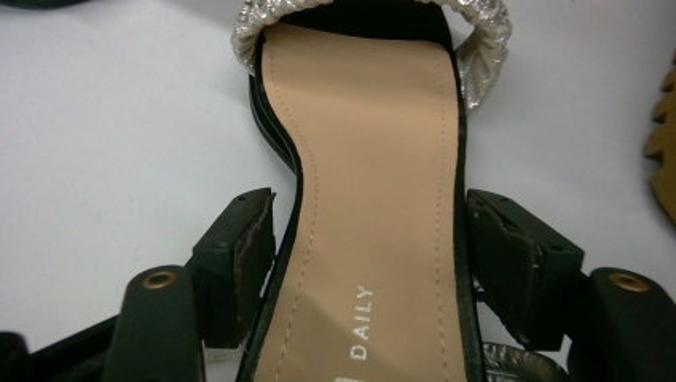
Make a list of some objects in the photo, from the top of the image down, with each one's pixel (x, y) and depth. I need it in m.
1. black object: [230, 265], 0.079 m
2. black object: [525, 269], 0.082 m

